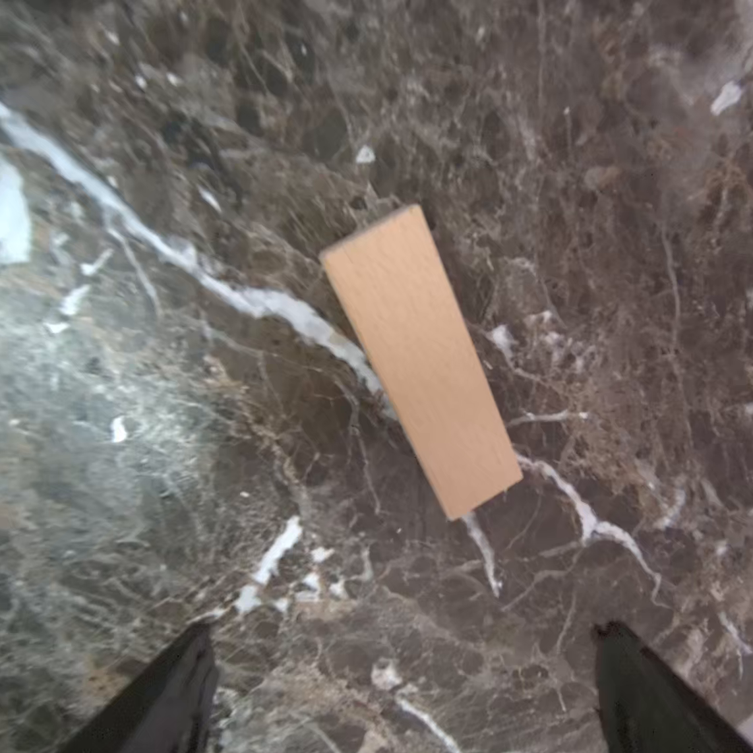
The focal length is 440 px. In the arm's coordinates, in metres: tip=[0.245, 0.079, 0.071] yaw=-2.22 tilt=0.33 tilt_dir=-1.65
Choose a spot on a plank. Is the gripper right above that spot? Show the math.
Plank: pixel (384, 268)
Spot straight below the gripper: (357, 499)
Error right in the picture ≈ 0.006 m
Error up in the picture ≈ 0.072 m
Picture right, in the arm's axes = (cos(yaw), sin(yaw)) = (cos(-2.22), sin(-2.22)) = (-0.605, -0.797)
Picture up, in the arm's axes = (-sin(yaw), cos(yaw)) = (0.797, -0.605)
Move = error right × picture right + error up × picture up = 0.006 × (-0.605, -0.797) + 0.072 × (0.797, -0.605) = (0.054, -0.048) m
Goal = tip + move = (0.245, 0.079) + (0.054, -0.048) = (0.299, 0.031) m
Length of the move = √(0.054² + (-0.048)²) = 0.072 m
Lined up (within 0.02 m)? 0.072 ≥ 0.02, so no
